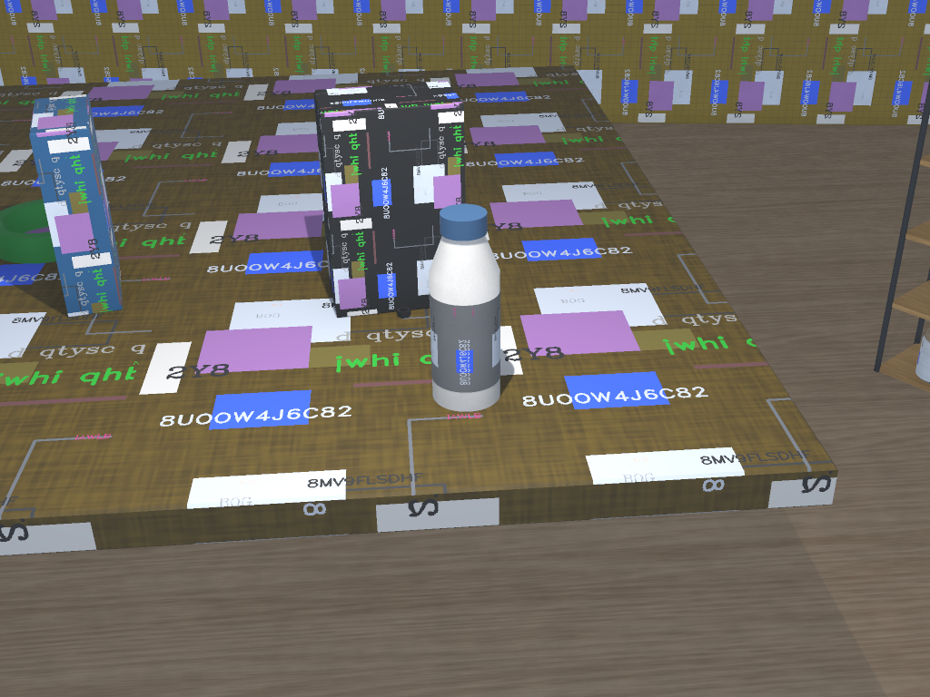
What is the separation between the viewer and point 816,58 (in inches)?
155.60

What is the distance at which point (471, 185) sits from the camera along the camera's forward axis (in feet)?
3.621

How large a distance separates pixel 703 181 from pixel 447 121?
2907 millimetres

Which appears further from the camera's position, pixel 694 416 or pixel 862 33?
pixel 862 33

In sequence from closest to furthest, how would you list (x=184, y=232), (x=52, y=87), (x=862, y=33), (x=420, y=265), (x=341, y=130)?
(x=341, y=130) → (x=420, y=265) → (x=184, y=232) → (x=52, y=87) → (x=862, y=33)

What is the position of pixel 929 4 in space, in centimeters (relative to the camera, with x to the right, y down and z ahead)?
(163.8, -121.5, 383.2)

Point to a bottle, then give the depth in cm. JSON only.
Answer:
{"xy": [465, 312], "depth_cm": 69.1}

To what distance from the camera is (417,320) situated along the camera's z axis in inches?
33.22

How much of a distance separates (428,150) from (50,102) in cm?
30.9

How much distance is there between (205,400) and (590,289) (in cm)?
32.6

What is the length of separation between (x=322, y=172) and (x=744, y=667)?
119.3cm

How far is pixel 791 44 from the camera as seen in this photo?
12.913 feet

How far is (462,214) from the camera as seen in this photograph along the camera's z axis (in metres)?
0.680

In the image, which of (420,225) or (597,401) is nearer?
(597,401)

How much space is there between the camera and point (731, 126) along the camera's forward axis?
4065mm

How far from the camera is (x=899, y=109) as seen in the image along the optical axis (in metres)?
4.018

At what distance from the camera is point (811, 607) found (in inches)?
70.70

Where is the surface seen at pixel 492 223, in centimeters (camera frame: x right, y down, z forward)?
(2.6, -11.6, 101.4)
